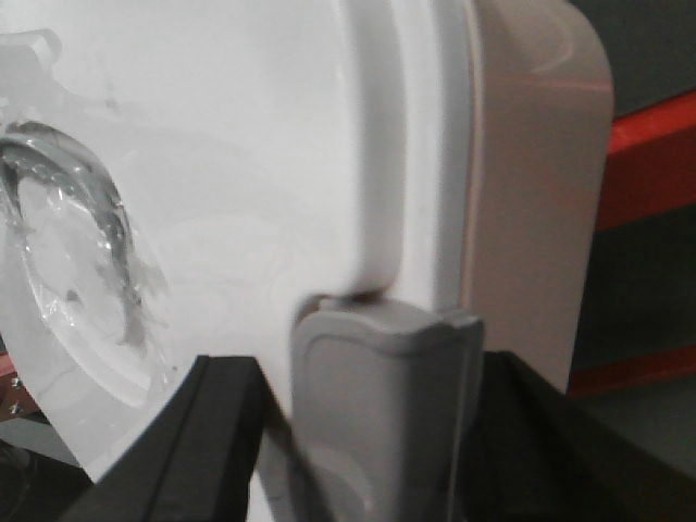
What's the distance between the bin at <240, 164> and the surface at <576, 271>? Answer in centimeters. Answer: 7
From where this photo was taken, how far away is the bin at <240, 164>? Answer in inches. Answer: 4
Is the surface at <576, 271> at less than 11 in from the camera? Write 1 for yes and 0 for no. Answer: 1
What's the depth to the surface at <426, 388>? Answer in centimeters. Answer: 8
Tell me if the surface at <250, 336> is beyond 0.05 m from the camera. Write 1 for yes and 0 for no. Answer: 1
